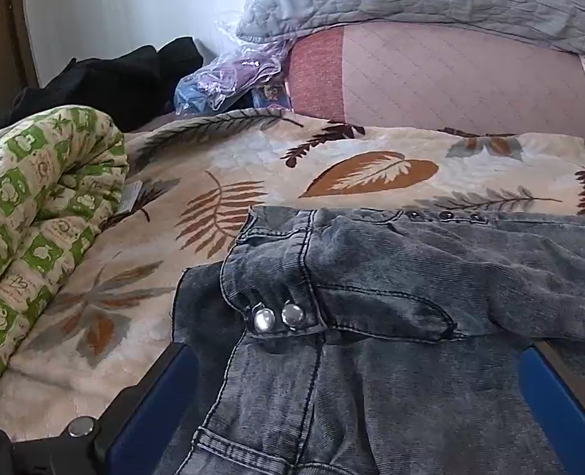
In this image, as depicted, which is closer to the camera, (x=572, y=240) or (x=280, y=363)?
(x=280, y=363)

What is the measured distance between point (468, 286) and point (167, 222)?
1.082 feet

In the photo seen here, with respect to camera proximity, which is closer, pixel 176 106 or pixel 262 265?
pixel 262 265

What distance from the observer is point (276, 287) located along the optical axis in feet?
0.856

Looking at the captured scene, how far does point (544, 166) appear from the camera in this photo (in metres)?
0.426

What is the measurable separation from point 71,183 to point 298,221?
11.51 inches

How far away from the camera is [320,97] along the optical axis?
57.2 cm

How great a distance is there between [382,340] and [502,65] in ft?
1.594

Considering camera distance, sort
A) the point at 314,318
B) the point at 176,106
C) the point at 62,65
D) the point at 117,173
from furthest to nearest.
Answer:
the point at 62,65 > the point at 176,106 > the point at 117,173 > the point at 314,318

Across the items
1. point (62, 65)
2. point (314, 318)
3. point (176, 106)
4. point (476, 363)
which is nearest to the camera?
point (476, 363)

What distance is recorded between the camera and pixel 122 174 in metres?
0.457

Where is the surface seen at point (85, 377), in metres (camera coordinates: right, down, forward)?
(-0.166, 0.106, 0.247)

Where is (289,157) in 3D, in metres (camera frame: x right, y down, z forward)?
(-0.006, -0.114, 0.528)

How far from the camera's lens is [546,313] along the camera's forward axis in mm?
211

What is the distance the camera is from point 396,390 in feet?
0.667

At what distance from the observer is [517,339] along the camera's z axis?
0.222m

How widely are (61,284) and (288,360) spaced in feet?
0.898

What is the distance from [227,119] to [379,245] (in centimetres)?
37.8

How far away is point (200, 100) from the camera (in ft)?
1.952

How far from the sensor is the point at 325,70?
556mm

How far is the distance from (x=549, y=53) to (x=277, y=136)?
46.2cm

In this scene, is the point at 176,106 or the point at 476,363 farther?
the point at 176,106

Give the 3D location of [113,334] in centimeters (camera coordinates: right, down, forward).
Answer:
(-15.5, 8.0, 28.7)
